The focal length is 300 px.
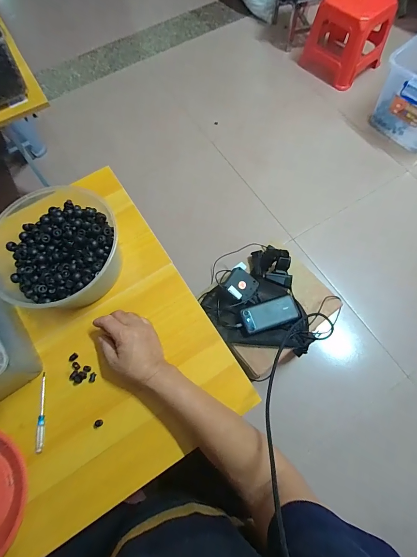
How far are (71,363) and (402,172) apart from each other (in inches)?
59.30

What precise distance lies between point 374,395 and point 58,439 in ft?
3.08

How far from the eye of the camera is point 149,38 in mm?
1883

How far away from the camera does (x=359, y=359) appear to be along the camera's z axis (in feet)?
3.37

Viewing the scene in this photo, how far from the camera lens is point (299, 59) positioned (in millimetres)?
1702

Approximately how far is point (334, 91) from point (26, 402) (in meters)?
1.89

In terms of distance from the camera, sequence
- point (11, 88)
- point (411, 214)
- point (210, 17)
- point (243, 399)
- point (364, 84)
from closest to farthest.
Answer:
point (243, 399) < point (11, 88) < point (411, 214) < point (364, 84) < point (210, 17)

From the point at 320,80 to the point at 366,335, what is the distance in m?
1.42

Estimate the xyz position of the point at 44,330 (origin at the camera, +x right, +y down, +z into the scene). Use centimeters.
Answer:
(-30.4, 9.6, 54.9)

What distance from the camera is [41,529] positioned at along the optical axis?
0.43 m

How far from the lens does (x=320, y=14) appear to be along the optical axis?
4.657 feet

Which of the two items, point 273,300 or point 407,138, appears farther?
point 407,138

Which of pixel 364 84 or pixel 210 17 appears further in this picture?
pixel 210 17

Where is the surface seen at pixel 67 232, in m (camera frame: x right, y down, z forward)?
(-0.257, -0.084, 0.539)

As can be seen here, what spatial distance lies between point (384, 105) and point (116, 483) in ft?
5.61

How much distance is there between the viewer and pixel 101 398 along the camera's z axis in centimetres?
49.9

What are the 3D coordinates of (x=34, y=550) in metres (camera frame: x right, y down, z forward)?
(-0.246, 0.385, 0.420)

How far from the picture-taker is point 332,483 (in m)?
0.90

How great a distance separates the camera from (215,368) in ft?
1.68

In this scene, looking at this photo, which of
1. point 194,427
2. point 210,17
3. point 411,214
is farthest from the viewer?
point 210,17

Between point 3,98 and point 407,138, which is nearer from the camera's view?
point 3,98

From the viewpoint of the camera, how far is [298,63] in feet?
5.63

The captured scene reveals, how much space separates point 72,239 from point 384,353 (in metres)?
1.03
